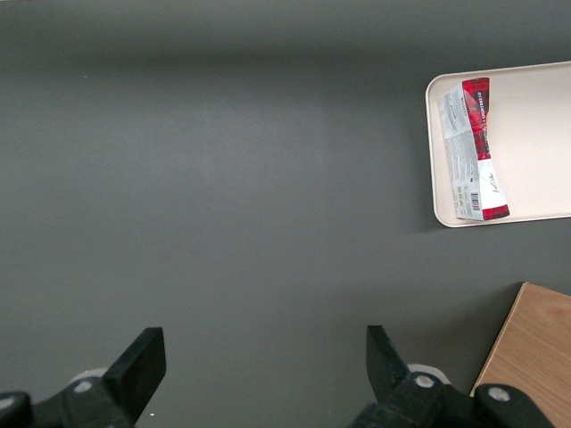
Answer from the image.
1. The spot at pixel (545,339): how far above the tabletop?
9.8 cm
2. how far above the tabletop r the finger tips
46.3 cm
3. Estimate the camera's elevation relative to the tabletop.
62.3 cm
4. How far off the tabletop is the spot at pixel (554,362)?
12.6 cm
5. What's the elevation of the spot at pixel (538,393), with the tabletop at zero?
12.7 cm
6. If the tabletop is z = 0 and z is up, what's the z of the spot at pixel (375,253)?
0.0 cm
